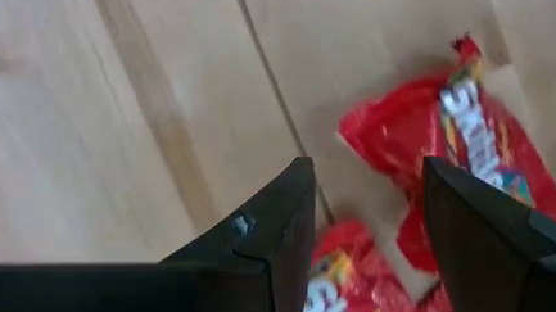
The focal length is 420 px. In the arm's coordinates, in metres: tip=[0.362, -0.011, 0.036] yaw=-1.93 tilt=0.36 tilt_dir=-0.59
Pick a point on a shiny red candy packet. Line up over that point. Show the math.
Shiny red candy packet: at (437, 117)
Spot straight below the gripper: (364, 164)
Error right in the picture ≈ 0.023 m
Error up in the picture ≈ 0.015 m
Picture right, in the arm's axes = (cos(yaw), sin(yaw)) = (cos(-1.93), sin(-1.93)) = (-0.352, -0.936)
Picture up, in the arm's axes = (-sin(yaw), cos(yaw)) = (0.936, -0.352)
Move = error right * picture right + error up * picture up = 0.023 * (-0.352, -0.936) + 0.015 * (0.936, -0.352) = (0.006, -0.027) m
New position = tip + move = (0.362, -0.011) + (0.006, -0.027) = (0.368, -0.038) m
Length of the move = sqrt(0.006^2 + (-0.027)^2) = 0.028 m
Lined up before moving (within 0.02 m)? 0.028 >= 0.02, so no
